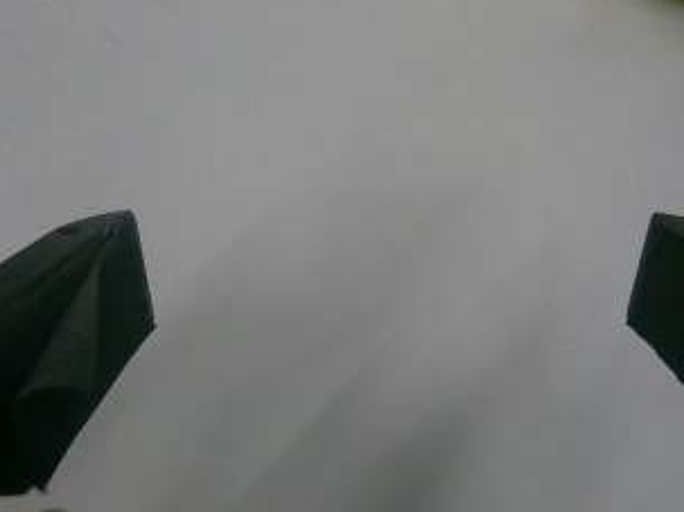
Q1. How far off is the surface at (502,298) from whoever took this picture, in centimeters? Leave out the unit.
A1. 15.2

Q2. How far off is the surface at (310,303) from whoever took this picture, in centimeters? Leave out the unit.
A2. 15.4

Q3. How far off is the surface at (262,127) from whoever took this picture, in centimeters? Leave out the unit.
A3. 19.0

